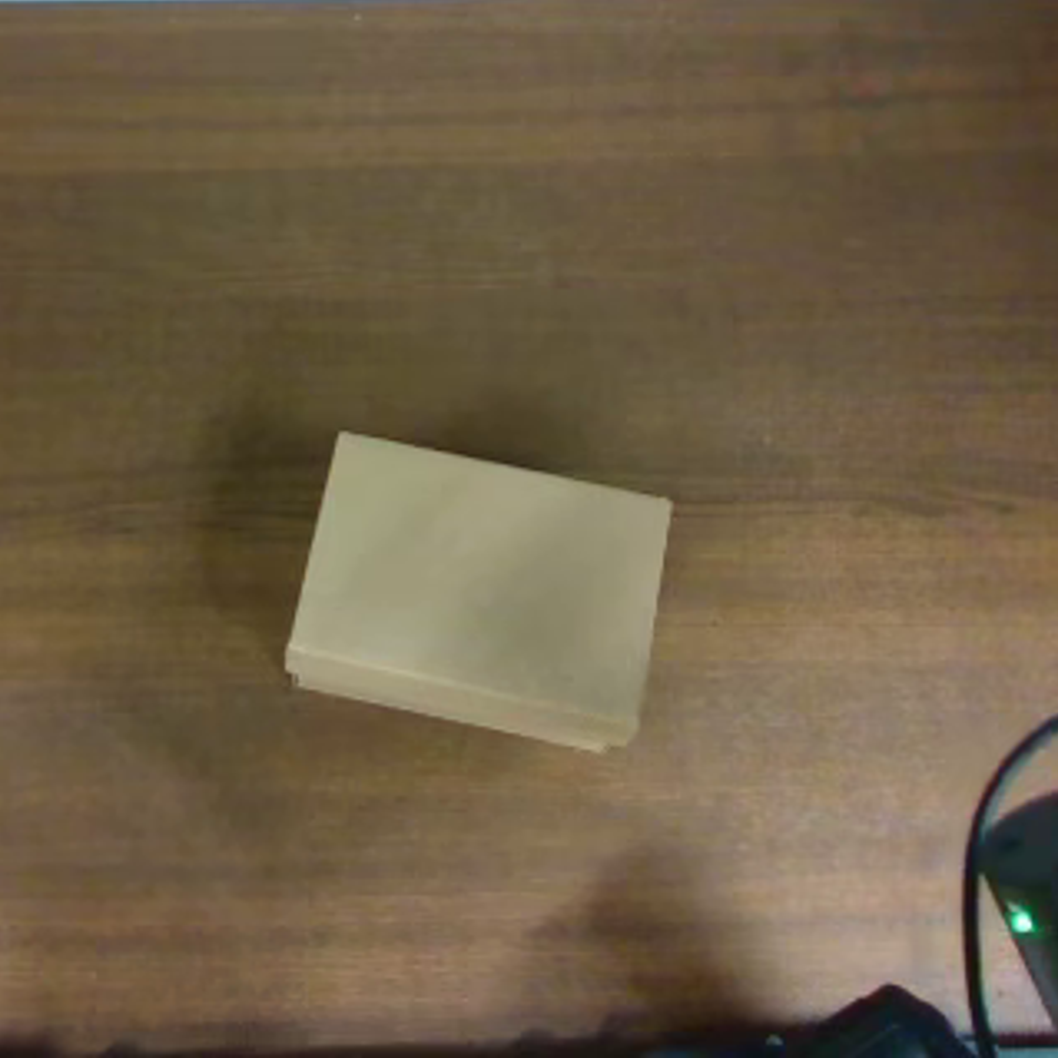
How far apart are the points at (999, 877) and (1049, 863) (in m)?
0.01
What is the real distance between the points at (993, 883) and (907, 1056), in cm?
28.1
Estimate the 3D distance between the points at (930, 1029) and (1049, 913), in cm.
29.3
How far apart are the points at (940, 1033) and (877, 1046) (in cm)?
2.9
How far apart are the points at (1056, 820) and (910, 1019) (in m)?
0.28
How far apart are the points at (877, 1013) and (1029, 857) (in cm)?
29.7
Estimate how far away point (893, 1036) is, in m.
0.70
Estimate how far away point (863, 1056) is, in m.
0.69
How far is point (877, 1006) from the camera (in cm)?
71.5
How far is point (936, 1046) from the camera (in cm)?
68.8
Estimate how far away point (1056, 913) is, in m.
0.44
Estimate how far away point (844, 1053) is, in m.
0.70
